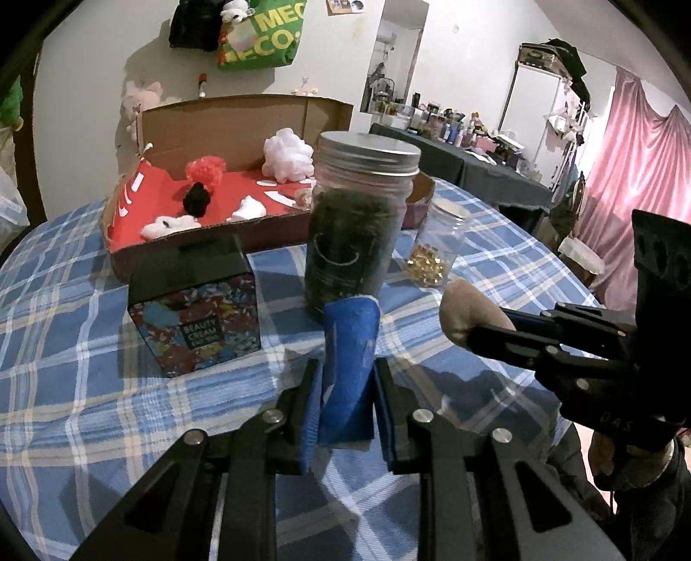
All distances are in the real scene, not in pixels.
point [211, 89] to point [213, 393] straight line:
49.9 inches
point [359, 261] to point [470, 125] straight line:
74.5 inches
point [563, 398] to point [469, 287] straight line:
3.2 inches
